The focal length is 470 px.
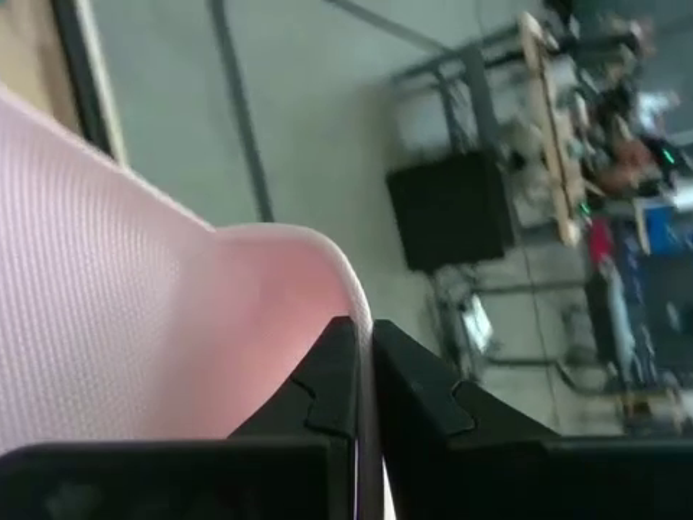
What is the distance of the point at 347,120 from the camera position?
245.9 centimetres

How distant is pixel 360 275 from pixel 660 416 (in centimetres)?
286.8

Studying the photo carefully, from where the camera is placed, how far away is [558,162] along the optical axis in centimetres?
249.8

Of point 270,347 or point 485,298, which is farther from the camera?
point 485,298

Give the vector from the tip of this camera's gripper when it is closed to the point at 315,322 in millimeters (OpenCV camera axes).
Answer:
(-16, 1, 30)

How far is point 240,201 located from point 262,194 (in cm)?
12.5

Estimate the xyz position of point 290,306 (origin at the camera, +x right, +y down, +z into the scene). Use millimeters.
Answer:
(-17, 14, 143)

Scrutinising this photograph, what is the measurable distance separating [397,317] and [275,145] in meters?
1.163

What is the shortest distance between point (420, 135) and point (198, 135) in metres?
1.830

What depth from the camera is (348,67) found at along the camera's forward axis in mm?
2541

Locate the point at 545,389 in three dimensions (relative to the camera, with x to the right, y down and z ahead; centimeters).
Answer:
(158.1, 103.2, 380.2)

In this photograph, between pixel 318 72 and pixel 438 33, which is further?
pixel 438 33

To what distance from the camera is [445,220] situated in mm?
2544

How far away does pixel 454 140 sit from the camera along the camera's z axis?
2890mm

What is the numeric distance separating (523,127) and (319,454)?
2909 millimetres

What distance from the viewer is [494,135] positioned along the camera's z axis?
2648 mm

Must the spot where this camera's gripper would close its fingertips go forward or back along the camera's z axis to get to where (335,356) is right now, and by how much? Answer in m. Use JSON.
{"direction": "back", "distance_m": 0.025}

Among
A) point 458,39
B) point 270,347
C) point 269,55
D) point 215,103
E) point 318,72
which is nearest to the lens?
point 270,347

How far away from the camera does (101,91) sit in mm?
455

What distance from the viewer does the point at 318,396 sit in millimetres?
69

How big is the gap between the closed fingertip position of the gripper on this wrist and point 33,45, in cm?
45.0

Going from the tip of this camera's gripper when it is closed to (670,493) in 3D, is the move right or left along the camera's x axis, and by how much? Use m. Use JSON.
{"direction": "right", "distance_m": 0.018}

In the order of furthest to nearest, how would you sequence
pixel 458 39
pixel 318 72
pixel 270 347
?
pixel 458 39
pixel 318 72
pixel 270 347

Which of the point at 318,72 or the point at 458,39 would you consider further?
the point at 458,39

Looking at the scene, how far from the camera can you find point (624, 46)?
8.480ft

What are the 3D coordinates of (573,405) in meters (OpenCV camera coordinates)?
(1.955, 1.250, 4.106)

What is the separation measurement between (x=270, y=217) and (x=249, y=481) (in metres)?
1.905
